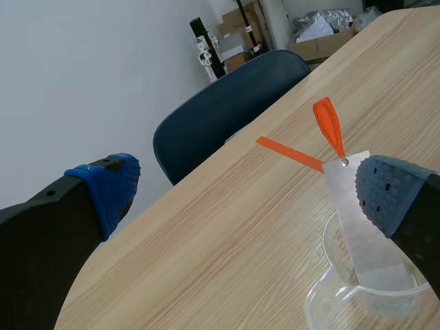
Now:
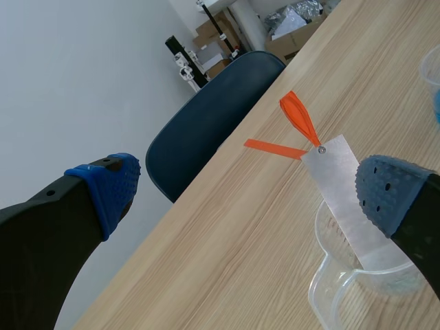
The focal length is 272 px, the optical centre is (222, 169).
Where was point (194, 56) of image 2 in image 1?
[216, 43]
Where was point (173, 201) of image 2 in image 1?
[174, 184]
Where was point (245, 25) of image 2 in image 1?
[272, 22]
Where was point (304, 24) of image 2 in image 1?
[331, 33]
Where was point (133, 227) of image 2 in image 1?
hidden
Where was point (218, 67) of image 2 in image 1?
[237, 59]
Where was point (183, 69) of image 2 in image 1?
[202, 54]
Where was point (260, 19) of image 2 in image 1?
[288, 19]
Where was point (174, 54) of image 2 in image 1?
[197, 37]
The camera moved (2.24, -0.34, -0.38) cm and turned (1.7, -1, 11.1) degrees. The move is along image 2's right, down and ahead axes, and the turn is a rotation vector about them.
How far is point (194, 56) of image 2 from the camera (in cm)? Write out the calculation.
In image 1: (216, 43)
Lens distortion: small
Without the rotation = (216, 43) rotated by (-1.7, 1, -11.1) degrees = (198, 56)
Disparity in x = 198 - 194 = 4 px, too small to triangulate
Depth by eye ≈ 212.3 cm
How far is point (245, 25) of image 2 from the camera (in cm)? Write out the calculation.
In image 1: (272, 22)
Lens distortion: small
Without the rotation = (272, 22) rotated by (-1.7, 1, -11.1) degrees = (248, 25)
Disparity in x = 248 - 245 = 3 px, too small to triangulate
Depth by eye ≈ 234.9 cm
